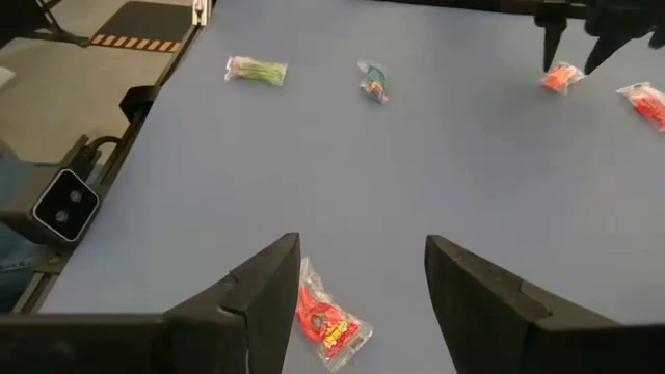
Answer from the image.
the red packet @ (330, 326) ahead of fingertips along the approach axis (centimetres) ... 8.1
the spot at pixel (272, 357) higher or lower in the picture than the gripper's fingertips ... lower
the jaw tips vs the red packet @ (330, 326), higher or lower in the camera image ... higher
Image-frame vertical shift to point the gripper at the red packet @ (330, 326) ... down
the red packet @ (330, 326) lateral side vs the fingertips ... left
